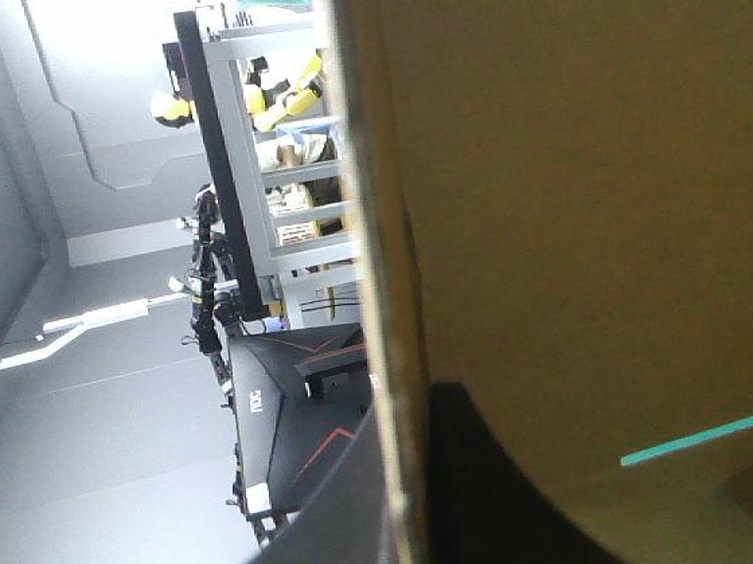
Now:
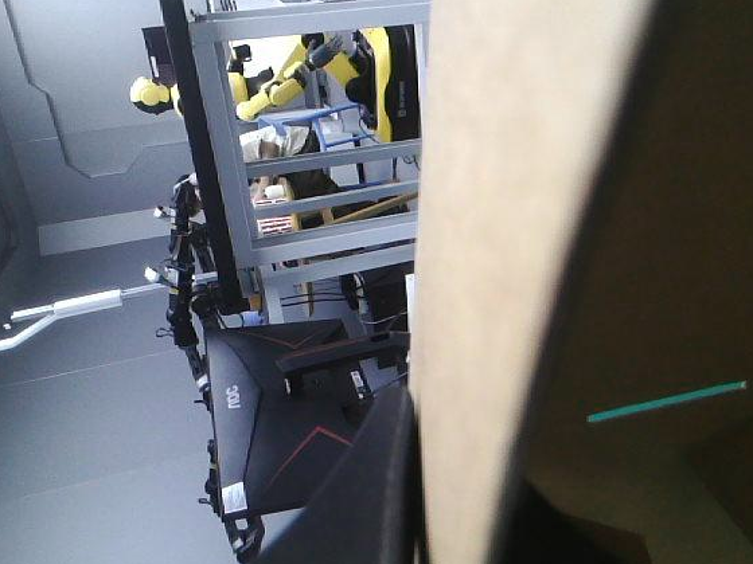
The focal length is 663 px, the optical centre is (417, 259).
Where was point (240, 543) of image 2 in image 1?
[267, 542]
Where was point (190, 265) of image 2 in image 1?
[212, 274]
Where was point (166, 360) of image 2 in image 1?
[190, 367]
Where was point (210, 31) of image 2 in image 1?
[224, 50]
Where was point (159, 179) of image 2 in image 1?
[183, 189]
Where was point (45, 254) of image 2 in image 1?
[75, 265]
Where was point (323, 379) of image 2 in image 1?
[342, 382]
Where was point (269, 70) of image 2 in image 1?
[285, 82]
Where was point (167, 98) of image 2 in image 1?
[187, 112]
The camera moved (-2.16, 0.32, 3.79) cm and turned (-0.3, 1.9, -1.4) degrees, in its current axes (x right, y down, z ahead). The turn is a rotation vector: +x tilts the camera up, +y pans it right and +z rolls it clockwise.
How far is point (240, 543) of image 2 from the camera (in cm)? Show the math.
Same point in image 1: (267, 542)
Lens distortion: small
Corrected for the turn = (267, 542) rotated by (0.3, -1.9, 1.4) degrees = (237, 536)
Parallax in y = 536 - 543 = -7 px, too small to triangulate
Depth ~ 215.4 cm
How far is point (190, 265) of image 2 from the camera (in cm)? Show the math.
Same point in image 1: (212, 274)
Lens distortion: small
Corrected for the turn = (212, 274) rotated by (0.3, -1.9, 1.4) degrees = (187, 265)
Parallax in x = 187 - 190 = -3 px, too small to triangulate
Depth ~ 193.1 cm
